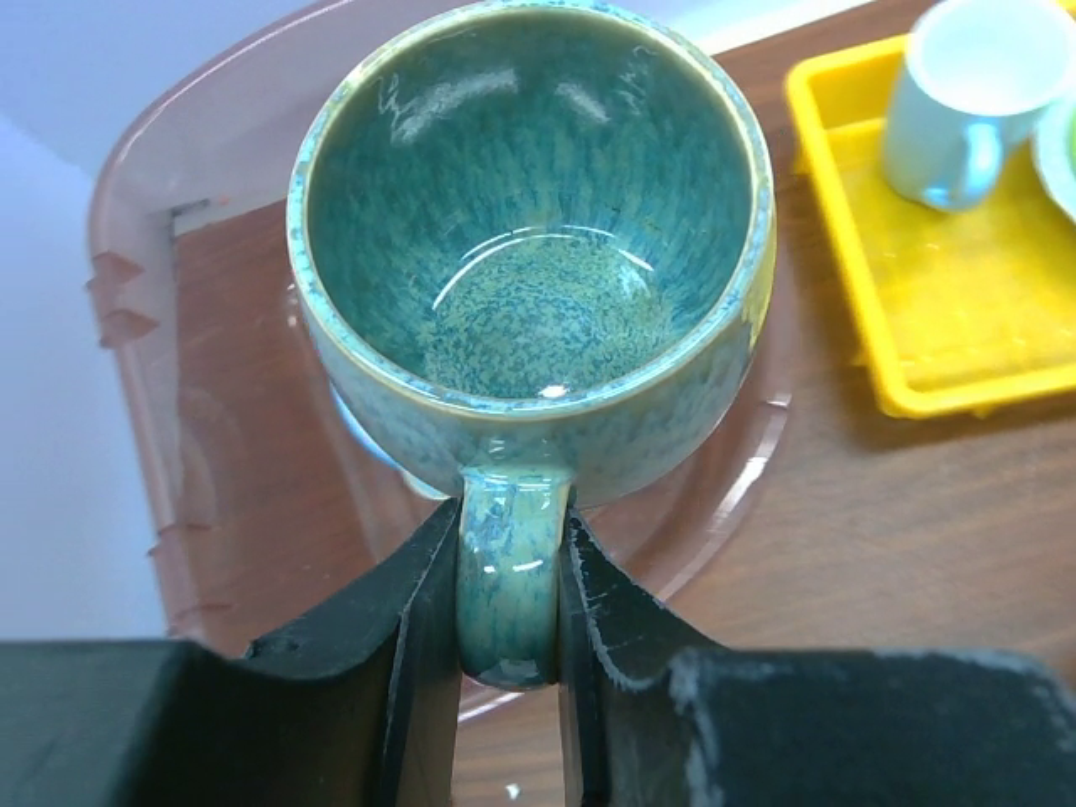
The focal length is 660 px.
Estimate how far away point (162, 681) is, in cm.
3.4
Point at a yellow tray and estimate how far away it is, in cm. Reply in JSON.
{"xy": [962, 301], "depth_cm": 41.9}
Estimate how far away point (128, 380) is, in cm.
34.9
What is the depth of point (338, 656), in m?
0.07
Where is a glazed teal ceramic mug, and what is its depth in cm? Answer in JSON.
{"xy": [532, 242], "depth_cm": 18.2}
